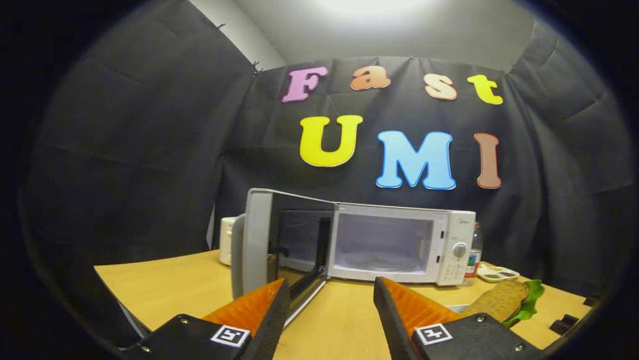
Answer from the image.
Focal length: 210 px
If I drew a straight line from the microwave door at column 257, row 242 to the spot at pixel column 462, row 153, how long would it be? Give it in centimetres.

93 cm

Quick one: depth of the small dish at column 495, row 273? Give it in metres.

0.43 m

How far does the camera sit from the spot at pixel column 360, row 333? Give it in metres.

0.23 m

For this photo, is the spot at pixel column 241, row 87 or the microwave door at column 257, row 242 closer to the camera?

The microwave door at column 257, row 242

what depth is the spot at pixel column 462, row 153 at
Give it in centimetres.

76 cm

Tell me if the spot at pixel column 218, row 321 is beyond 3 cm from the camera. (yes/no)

Yes

